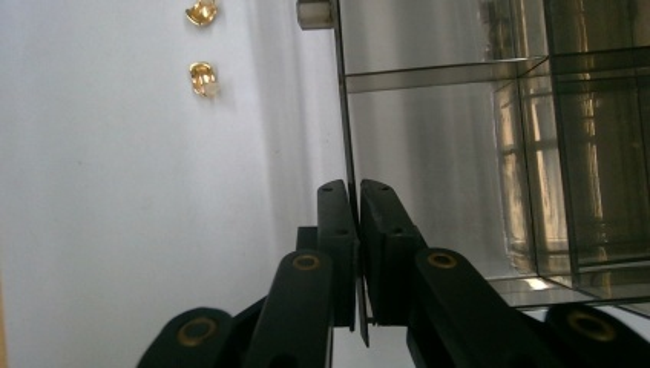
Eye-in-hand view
So how far away from us is the surface at (313, 212) in this picture in mm? 149
Looking at this photo, what's the depth of the surface at (20, 220) in mm? 141
please estimate depth for the surface at (305, 95)
Measure in mm. 150
If I drew a straight line from the surface at (305, 95) to the surface at (514, 158), how long would it be in mm? 101
